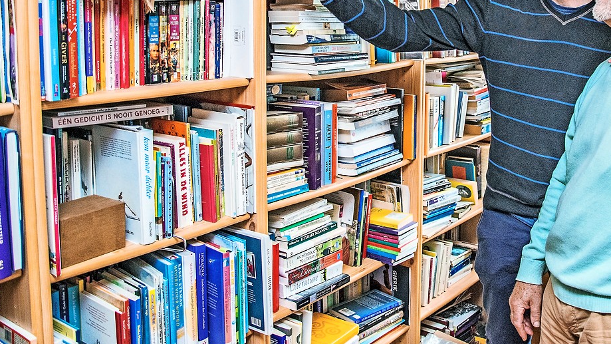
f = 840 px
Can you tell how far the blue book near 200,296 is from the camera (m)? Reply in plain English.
The camera is 1.89 meters from the blue book near 200,296.
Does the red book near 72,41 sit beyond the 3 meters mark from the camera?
no
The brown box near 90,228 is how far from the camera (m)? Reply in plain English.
About 1.67 meters from the camera.
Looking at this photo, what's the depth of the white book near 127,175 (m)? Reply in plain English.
That's 1.76 meters.
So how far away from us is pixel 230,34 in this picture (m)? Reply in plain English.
About 1.97 meters.
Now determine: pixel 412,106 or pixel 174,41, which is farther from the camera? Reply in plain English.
Pixel 412,106 is the more distant one.
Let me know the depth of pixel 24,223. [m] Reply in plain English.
The camera is 1.57 meters from pixel 24,223.
